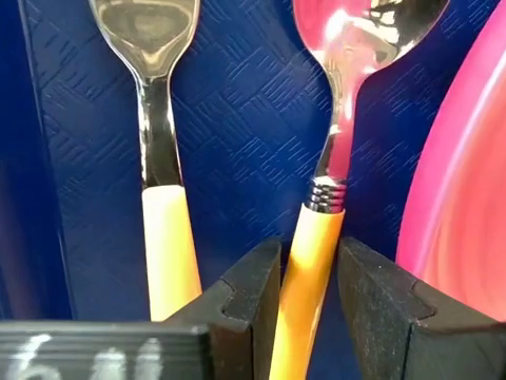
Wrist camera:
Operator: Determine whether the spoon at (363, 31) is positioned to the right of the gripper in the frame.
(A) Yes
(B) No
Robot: A
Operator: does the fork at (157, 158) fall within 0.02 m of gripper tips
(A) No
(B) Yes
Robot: A
